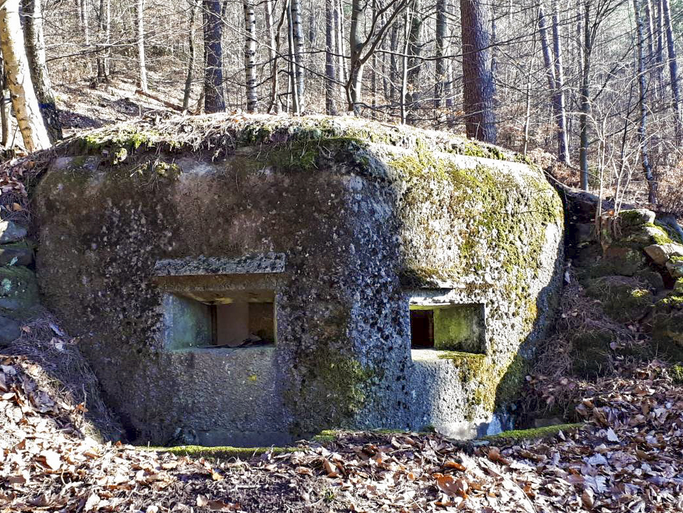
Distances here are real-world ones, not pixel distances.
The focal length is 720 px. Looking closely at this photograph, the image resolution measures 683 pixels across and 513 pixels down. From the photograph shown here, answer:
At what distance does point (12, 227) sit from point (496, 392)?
155 inches

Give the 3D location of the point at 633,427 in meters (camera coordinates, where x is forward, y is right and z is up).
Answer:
(4.91, 1.98, -1.16)

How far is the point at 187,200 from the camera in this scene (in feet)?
17.2

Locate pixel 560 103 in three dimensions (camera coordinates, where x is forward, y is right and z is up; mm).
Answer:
(14982, 4464, 3110)

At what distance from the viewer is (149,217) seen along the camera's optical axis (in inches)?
208

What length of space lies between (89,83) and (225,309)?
476 inches

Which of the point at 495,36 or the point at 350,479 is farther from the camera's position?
the point at 495,36

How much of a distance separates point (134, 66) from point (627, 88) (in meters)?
11.8

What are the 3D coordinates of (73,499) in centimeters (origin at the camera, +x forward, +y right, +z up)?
(356, -135, -122)

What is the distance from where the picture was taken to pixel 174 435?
502 centimetres

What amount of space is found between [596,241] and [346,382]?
3171 millimetres

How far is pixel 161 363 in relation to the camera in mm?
5132

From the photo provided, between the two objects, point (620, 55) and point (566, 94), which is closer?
point (566, 94)

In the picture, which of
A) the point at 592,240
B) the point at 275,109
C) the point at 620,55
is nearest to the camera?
the point at 592,240

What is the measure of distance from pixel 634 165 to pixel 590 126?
9.69 meters

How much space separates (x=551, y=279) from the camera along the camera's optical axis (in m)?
6.26

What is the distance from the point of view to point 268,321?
593cm

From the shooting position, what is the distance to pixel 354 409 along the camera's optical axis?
4.95 m

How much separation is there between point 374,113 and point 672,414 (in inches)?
339

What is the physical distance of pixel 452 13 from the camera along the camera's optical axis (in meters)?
14.0

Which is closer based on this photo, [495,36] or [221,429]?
[221,429]

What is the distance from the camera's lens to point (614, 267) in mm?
6564

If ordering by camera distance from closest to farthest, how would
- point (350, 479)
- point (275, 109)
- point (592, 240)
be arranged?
point (350, 479)
point (592, 240)
point (275, 109)
